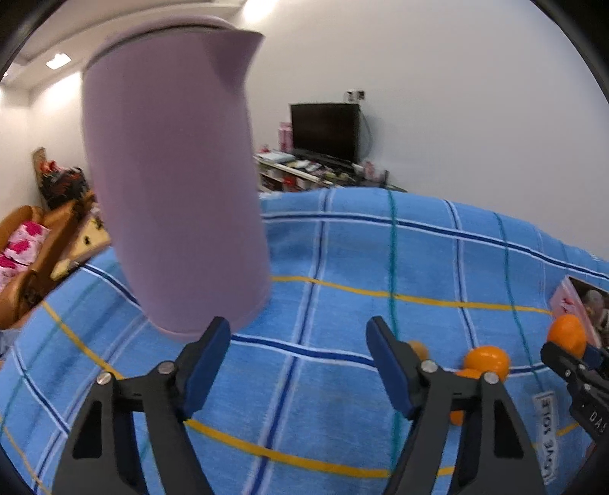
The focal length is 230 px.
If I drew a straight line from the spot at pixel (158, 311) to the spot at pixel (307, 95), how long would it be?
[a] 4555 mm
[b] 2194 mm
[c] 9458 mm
[b] 2194 mm

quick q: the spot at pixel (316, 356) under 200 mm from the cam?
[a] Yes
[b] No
[a] Yes

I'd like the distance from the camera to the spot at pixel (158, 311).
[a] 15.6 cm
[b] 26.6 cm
[a] 15.6 cm

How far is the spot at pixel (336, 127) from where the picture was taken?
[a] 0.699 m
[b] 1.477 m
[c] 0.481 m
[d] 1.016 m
[b] 1.477 m

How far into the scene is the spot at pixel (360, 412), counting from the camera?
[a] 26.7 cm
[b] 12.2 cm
[b] 12.2 cm

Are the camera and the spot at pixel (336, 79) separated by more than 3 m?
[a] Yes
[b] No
[b] No

